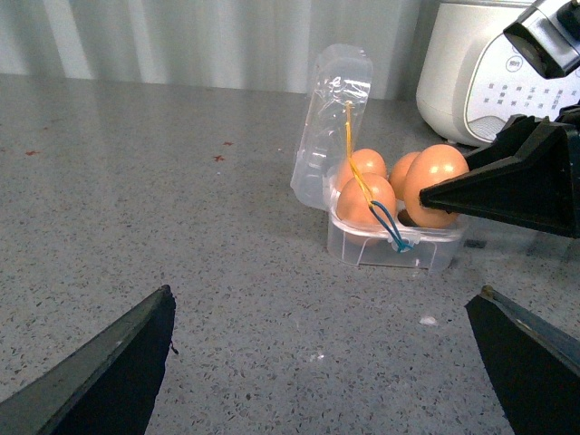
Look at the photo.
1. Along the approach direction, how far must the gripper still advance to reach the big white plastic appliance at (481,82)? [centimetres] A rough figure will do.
36 cm
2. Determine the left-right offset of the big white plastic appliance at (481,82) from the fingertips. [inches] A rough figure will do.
8 in right
